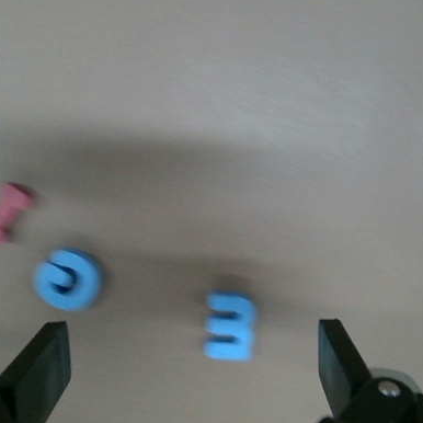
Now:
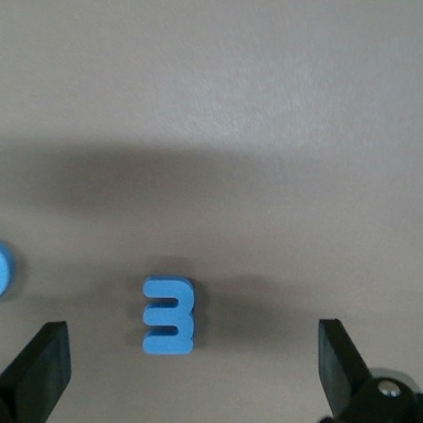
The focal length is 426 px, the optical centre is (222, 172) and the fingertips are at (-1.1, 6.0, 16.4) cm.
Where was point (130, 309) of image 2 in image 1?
[197, 318]
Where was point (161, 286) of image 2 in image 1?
[225, 301]
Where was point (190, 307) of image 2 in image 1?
[250, 321]
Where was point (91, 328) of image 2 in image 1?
[164, 334]
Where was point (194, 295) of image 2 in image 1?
[255, 311]
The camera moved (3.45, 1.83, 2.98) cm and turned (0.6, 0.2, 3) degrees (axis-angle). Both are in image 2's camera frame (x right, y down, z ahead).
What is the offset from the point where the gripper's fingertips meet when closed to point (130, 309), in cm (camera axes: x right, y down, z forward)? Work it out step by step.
Same point in image 1: (197, 318)
Lens distortion: small
Corrected for the turn = (197, 318) rotated by (-0.6, -0.2, -3) degrees = (203, 324)
Parallax in x = 203 - 130 = 73 px
Pixels from centre = 203 - 222 = -19 px
Depth = (focal length * move right - pixels from centre * move ahead) / parallax = (426 * 3.45 - (-19) * 2.98) / 73 = (1469.7 - (-56.62)) / 73 = 1526.32 / 73 = 20.9 cm
Right of the camera = (x - centre x) * depth / focal length = (130 - 222) * 20.9 / 426 = -4.5 cm
Down from the camera = (y - centre y) * depth / focal length = (309 - 172) * 20.9 / 426 = 6.7 cm
Offset = (right, down, depth) - fingertips = (-4.5, 6.7, 20.9) - (-1.1, 6.0, 16.4) = (-3.4, 0.7, 4.5) cm
Between the fingers? no
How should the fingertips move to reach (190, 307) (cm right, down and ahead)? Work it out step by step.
Same point in image 1: (250, 321)
Lens distortion: small
Corrected for the turn = (250, 321) rotated by (-0.6, -0.2, -3) degrees = (257, 324)
Parallax in x = 257 - 190 = 67 px
Pixels from centre = 257 - 222 = 35 px
Depth = (focal length * move right - pixels from centre * move ahead) / parallax = (426 * 3.45 - 35 * 2.98) / 67 = (1469.7 - 104.3) / 67 = 1365.4 / 67 = 20.4 cm
Right of the camera = (x - centre x) * depth / focal length = (190 - 222) * 20.4 / 426 = -1.5 cm
Down from the camera = (y - centre y) * depth / focal length = (307 - 172) * 20.4 / 426 = 6.5 cm
Offset = (right, down, depth) - fingertips = (-1.5, 6.5, 20.4) - (-1.1, 6.0, 16.4) = (-0.4, 0.5, 4.0) cm
Between the fingers? no
